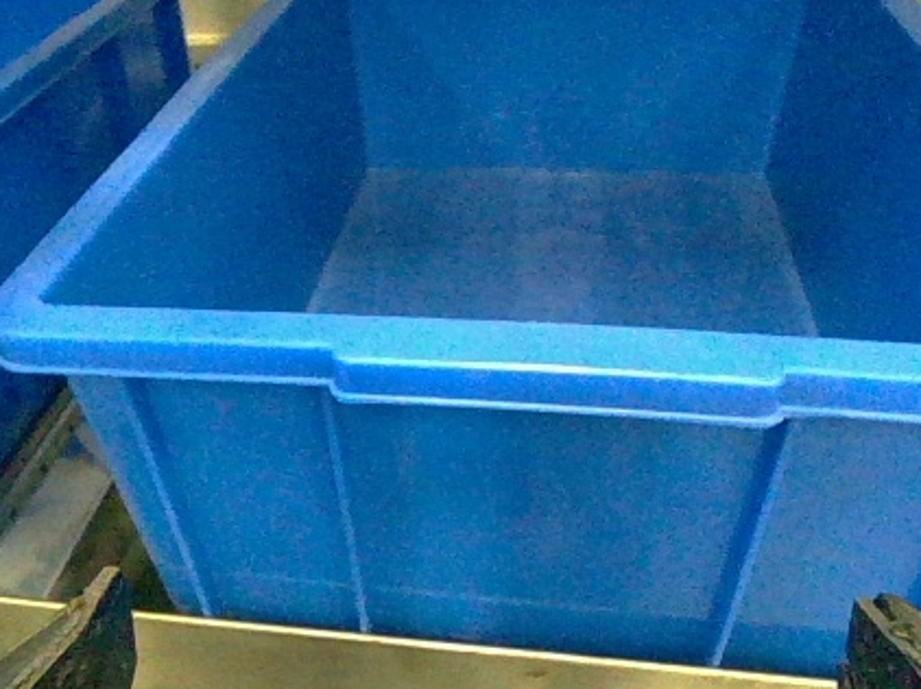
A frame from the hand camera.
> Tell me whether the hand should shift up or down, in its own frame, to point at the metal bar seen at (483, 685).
down
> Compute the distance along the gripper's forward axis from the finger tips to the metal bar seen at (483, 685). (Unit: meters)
0.160
